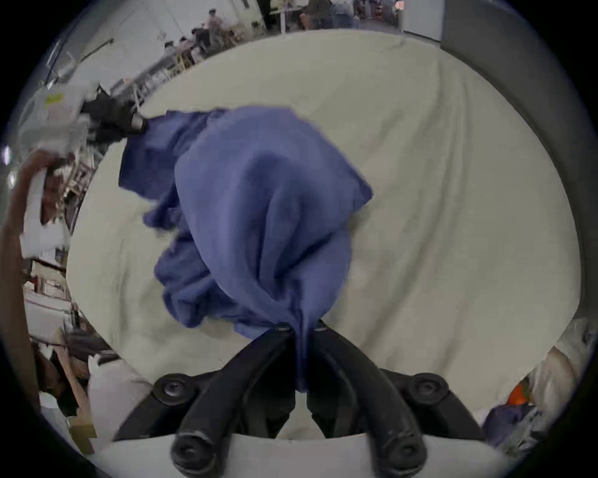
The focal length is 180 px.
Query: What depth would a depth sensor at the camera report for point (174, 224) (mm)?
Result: about 191 mm
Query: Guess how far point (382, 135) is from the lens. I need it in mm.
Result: about 186 mm
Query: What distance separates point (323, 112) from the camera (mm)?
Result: about 206 mm
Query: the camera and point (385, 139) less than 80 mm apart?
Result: no
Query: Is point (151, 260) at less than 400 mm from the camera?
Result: yes
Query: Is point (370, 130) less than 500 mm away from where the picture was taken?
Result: yes
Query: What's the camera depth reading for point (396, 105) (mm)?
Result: about 193 mm
